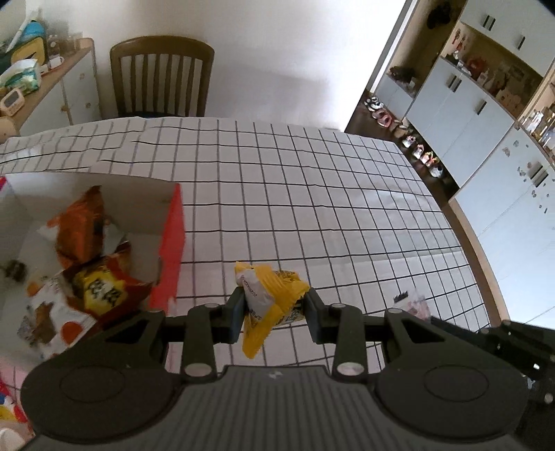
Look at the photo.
Q1. Estimate depth: the spot at pixel column 363, row 195.
A1. 46.2 centimetres

Q2. Please report the distance between the lens and the spot at pixel column 223, row 222.
A2. 35.7 centimetres

Q3. Which one is farther, camera-wise: the spot at pixel column 360, row 130 or the spot at pixel column 203, row 159?
A3. The spot at pixel column 360, row 130

